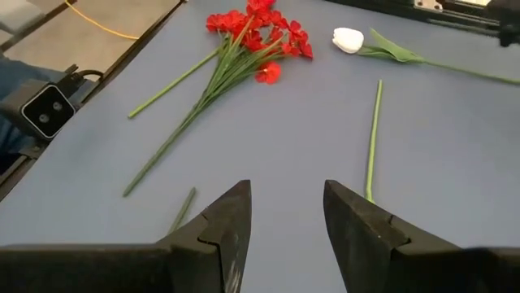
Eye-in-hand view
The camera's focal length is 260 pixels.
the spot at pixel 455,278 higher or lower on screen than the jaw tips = lower
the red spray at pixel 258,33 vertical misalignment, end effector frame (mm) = up: 77
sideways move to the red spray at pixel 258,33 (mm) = left: 18
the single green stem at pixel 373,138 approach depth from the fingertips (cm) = 20.0
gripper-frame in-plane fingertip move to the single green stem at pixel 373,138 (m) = right: 0.120 / down: 0.044
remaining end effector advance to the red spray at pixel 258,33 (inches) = 12.5
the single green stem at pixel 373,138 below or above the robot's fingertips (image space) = above
